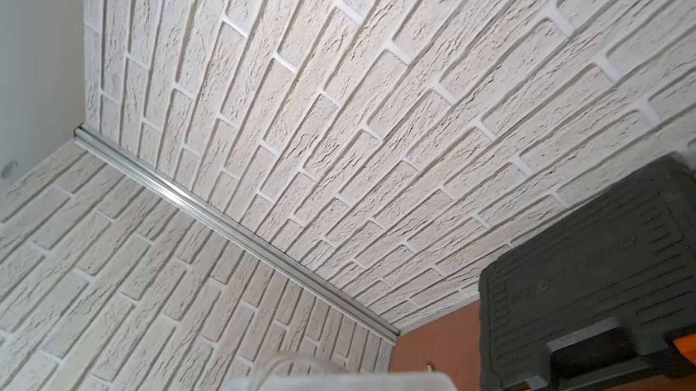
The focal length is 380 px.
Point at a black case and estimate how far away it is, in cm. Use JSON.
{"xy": [640, 272], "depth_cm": 48.5}
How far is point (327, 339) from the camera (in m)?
1.001
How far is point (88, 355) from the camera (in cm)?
72.5
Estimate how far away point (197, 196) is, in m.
0.934
